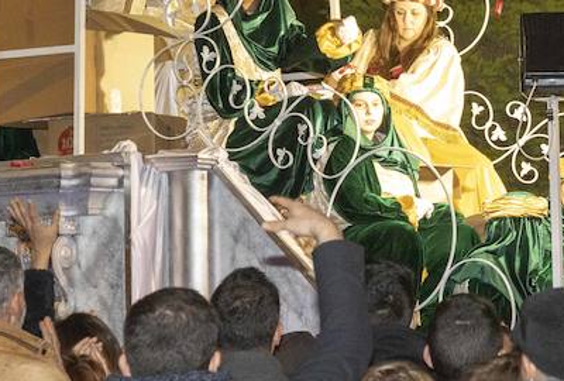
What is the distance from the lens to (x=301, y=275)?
33.9 feet

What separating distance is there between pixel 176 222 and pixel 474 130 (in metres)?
7.83

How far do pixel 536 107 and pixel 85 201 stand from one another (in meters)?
8.09

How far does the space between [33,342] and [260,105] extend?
5653 mm

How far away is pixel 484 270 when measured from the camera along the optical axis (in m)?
10.9

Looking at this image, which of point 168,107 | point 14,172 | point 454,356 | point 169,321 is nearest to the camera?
point 169,321

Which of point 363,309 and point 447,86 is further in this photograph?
point 447,86

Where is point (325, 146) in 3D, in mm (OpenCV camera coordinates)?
(251, -260, 10556)

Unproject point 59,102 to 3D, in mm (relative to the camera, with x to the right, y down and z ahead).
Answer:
(-1264, -503, 10387)

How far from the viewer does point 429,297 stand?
413 inches

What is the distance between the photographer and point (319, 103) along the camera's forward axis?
10.6 meters

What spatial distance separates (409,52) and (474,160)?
0.84 m

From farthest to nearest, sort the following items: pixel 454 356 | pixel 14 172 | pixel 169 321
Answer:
pixel 14 172 → pixel 454 356 → pixel 169 321

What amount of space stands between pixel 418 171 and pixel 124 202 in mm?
2502

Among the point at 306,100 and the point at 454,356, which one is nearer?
the point at 454,356

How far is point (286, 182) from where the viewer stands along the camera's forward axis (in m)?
10.8

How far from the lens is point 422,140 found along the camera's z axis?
11619 millimetres

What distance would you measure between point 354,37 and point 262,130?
0.87m

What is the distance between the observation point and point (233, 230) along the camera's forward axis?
10198 millimetres

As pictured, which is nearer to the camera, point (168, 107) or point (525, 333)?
point (525, 333)

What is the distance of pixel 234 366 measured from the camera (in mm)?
5227

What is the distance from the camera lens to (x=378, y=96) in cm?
1087

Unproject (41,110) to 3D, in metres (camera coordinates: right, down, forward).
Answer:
(-1.37, -0.46, 10.41)
